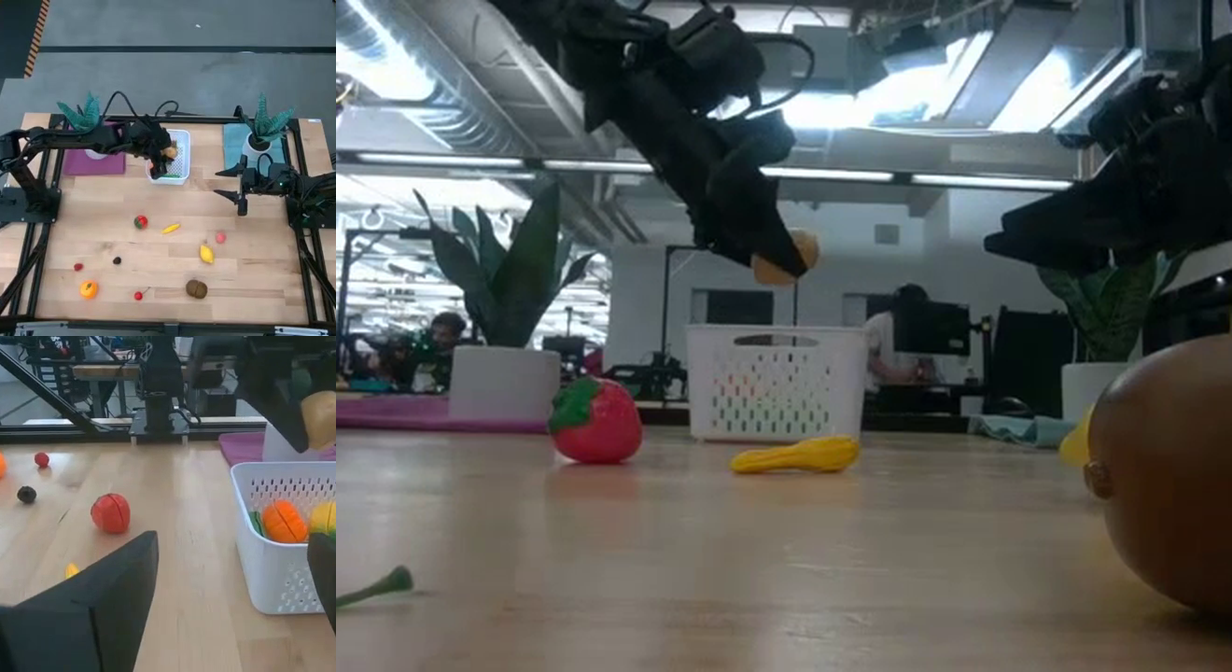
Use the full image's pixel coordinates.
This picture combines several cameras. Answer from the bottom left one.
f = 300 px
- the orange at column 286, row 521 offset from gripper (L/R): Right 7.5 centimeters
